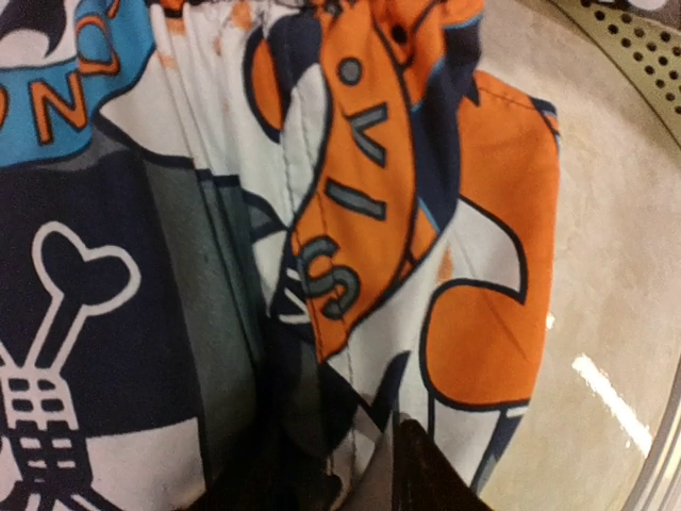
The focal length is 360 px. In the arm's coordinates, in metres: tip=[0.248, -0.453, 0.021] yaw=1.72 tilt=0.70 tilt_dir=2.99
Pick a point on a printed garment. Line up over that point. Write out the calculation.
Printed garment: at (245, 183)
Where the gripper would land: (339, 437)
Error right in the picture ~ -0.029 m
Error up in the picture ~ 0.071 m
Picture right, in the arm's axes = (cos(yaw), sin(yaw)) = (cos(1.72), sin(1.72)) = (-0.149, 0.989)
Picture up, in the arm's axes = (-sin(yaw), cos(yaw)) = (-0.989, -0.149)
Move = error right * picture right + error up * picture up = -0.029 * (-0.149, 0.989) + 0.071 * (-0.989, -0.149) = (-0.066, -0.039) m
New position = tip + move = (0.248, -0.453) + (-0.066, -0.039) = (0.182, -0.492) m
Distance to move = sqrt((-0.066)**2 + (-0.039)**2) = 0.077 m
Lined up to begin with (within 0.02 m)? 0.077 >= 0.02, so no
